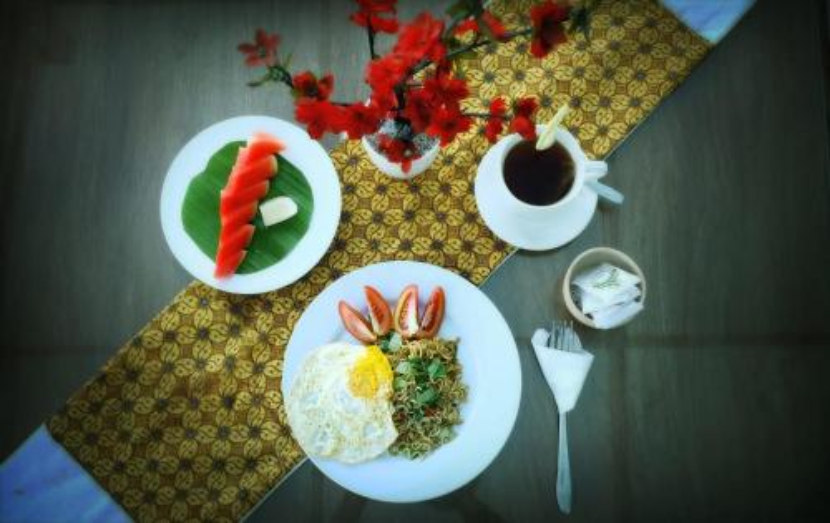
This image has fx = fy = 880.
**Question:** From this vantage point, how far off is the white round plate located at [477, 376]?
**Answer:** 90.3 centimeters.

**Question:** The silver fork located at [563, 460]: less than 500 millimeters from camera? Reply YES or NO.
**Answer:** NO.

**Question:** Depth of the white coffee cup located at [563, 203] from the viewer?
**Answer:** 83.7 centimeters.

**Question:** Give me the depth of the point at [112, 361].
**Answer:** 94.0 centimeters.

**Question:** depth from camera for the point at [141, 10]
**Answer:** 99.7 centimeters.

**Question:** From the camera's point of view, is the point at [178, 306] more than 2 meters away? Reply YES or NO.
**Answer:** NO.

